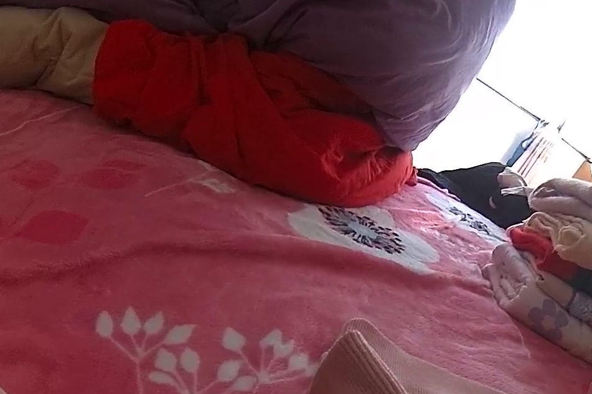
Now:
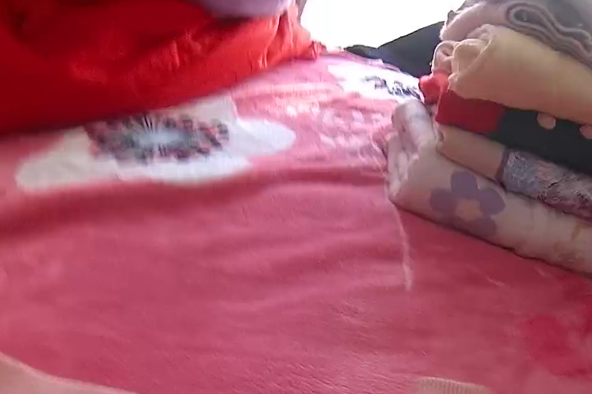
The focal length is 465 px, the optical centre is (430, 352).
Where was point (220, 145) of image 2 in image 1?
[403, 249]
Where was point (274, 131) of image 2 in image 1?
[425, 245]
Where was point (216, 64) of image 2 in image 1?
[384, 183]
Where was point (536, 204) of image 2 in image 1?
[584, 325]
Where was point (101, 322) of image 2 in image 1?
[407, 335]
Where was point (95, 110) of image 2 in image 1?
[320, 195]
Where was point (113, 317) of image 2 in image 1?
[412, 335]
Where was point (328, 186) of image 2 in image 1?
[472, 293]
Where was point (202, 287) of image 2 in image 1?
[444, 333]
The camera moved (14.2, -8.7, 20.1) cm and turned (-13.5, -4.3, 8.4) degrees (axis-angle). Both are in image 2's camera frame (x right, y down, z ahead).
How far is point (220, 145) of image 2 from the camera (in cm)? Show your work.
Same point in image 1: (403, 249)
Lens distortion: too large to triangulate
Estimated depth ~ 30.9 cm
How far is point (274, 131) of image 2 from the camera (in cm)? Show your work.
Same point in image 1: (425, 245)
Lens distortion: too large to triangulate
Estimated depth ~ 35.9 cm
